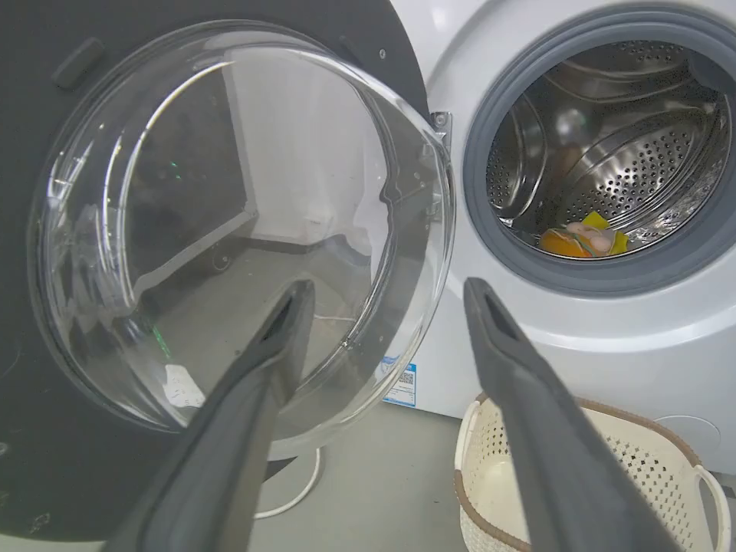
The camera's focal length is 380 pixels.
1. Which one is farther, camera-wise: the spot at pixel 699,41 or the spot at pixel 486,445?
the spot at pixel 486,445
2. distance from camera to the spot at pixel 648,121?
0.654 m
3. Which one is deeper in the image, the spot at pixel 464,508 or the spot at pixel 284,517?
the spot at pixel 284,517
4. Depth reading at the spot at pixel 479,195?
0.485 m
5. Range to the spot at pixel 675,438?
0.458 m
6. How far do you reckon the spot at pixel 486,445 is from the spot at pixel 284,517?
0.340 m
